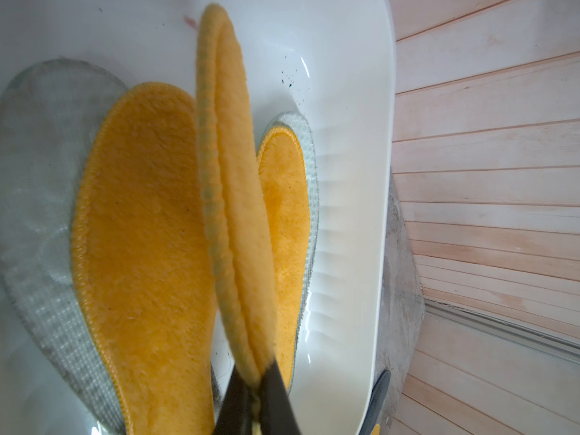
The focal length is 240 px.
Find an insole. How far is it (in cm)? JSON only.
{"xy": [58, 100], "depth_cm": 9.6}
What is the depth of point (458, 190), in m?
0.404
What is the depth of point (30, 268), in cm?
9.7
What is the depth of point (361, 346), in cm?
24.0
